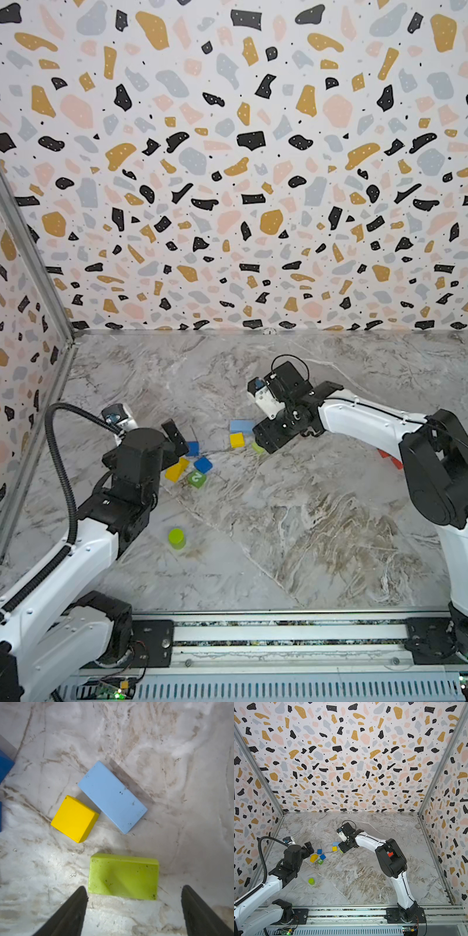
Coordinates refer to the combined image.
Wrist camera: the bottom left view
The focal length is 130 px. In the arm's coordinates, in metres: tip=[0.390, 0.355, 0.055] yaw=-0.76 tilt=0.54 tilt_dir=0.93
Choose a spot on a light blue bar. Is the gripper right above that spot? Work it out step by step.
Light blue bar: at (112, 796)
Where the gripper would land: (134, 882)
Offset right in the image ≈ -0.020 m
Offset up in the image ≈ 0.071 m
Image right, in the arm's axes = (cos(yaw), sin(yaw)) = (cos(-0.76), sin(-0.76)) = (0.725, -0.689)
Image up, in the arm's axes = (-sin(yaw), cos(yaw)) = (0.689, 0.725)
Move = offset right × image right + offset up × image up = -0.020 × (0.725, -0.689) + 0.071 × (0.689, 0.725) = (0.034, 0.065) m
Target = tip + move = (0.390, 0.355) + (0.034, 0.065) = (0.424, 0.420) m
Length of the move = √(0.034² + 0.065²) = 0.073 m
Lined up (within 0.02 m)? 0.073 ≥ 0.02, so no
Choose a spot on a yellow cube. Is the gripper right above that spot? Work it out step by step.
Yellow cube: at (74, 818)
Where the gripper would land: (134, 882)
Offset right in the image ≈ -0.054 m
Offset up in the image ≈ 0.052 m
Image right, in the arm's axes = (cos(yaw), sin(yaw)) = (cos(-0.76), sin(-0.76)) = (0.725, -0.689)
Image up, in the arm's axes = (-sin(yaw), cos(yaw)) = (0.689, 0.725)
Move = offset right × image right + offset up × image up = -0.054 × (0.725, -0.689) + 0.052 × (0.689, 0.725) = (-0.003, 0.075) m
Target = tip + move = (0.390, 0.355) + (-0.003, 0.075) = (0.387, 0.430) m
Length of the move = √((-0.003)² + 0.075²) = 0.075 m
Lined up (within 0.02 m)? 0.075 ≥ 0.02, so no
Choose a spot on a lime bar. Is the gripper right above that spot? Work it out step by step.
Lime bar: at (123, 876)
Where the gripper would land: (134, 882)
Offset right in the image ≈ -0.010 m
Offset up in the image ≈ 0.005 m
Image right, in the arm's axes = (cos(yaw), sin(yaw)) = (cos(-0.76), sin(-0.76)) = (0.725, -0.689)
Image up, in the arm's axes = (-sin(yaw), cos(yaw)) = (0.689, 0.725)
Move = offset right × image right + offset up × image up = -0.010 × (0.725, -0.689) + 0.005 × (0.689, 0.725) = (-0.004, 0.011) m
Target = tip + move = (0.390, 0.355) + (-0.004, 0.011) = (0.386, 0.366) m
Length of the move = √((-0.004)² + 0.011²) = 0.012 m
Lined up (within 0.02 m)? 0.012 < 0.02, so yes
